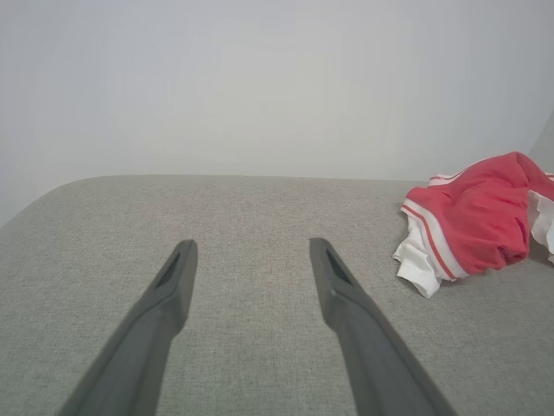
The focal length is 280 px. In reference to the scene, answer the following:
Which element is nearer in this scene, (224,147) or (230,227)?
(230,227)

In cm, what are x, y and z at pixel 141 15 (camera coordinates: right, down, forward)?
(-23.2, -33.1, 45.5)

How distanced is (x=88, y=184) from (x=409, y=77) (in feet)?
2.092

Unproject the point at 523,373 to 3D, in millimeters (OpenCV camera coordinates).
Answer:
(182, 122, 214)

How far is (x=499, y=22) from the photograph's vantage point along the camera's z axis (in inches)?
21.60

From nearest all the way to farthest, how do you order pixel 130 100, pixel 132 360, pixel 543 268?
pixel 132 360
pixel 543 268
pixel 130 100

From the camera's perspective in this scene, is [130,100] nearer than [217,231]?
No

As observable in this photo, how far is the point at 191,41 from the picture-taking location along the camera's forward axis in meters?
0.489

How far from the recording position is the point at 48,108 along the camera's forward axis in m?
0.518

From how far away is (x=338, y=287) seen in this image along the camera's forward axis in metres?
0.080

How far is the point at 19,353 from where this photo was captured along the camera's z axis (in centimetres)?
19.8

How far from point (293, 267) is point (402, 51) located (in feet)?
1.662

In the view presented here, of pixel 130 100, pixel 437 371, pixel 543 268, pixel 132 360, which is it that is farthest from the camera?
pixel 130 100

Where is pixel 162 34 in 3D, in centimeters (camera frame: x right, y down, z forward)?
(-20.2, -30.7, 47.6)

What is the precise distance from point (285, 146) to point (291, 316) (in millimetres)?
445

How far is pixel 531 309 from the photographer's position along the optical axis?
26.0 cm

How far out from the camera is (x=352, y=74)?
563 millimetres

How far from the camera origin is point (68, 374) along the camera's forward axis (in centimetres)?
18.9

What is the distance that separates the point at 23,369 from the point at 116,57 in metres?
0.504

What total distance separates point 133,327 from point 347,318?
52 mm

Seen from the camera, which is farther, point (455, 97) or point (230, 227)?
point (455, 97)

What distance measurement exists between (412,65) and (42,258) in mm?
683

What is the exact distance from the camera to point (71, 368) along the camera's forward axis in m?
0.193
